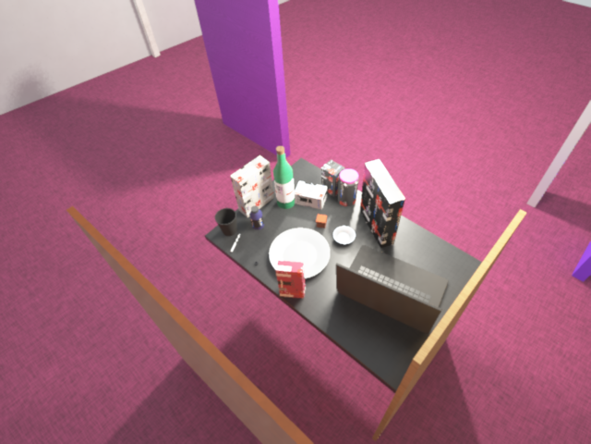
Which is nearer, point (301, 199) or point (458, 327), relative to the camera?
point (301, 199)

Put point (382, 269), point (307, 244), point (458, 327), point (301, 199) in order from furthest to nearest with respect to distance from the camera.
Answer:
point (458, 327)
point (301, 199)
point (307, 244)
point (382, 269)

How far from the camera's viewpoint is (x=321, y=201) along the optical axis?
1.63 m

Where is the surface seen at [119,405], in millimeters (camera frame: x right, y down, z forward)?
(-840, 876, 1897)

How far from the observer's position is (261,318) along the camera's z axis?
213.5cm

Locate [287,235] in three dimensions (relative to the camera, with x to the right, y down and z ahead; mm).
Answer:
(-31, 53, 1574)

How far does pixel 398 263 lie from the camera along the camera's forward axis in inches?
58.06

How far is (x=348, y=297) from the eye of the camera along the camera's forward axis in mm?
1409

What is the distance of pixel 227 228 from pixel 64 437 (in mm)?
1277

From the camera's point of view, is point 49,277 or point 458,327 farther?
point 49,277

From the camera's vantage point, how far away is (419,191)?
2.64m

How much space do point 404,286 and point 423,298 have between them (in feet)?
0.24

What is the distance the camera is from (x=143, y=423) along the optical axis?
1.84 m

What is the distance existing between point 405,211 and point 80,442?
2.12 metres

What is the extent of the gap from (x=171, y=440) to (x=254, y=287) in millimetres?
837

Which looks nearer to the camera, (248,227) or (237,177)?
(237,177)

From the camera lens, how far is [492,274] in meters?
2.23

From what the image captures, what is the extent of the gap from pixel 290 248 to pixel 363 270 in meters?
0.29

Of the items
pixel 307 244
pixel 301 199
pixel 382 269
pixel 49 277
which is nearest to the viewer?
pixel 382 269

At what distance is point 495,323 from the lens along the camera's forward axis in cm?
205.3

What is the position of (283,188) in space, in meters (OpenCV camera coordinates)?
(-0.046, -0.134, 1.580)

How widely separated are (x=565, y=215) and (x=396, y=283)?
168.3 cm

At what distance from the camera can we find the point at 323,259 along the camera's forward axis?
4.911 ft
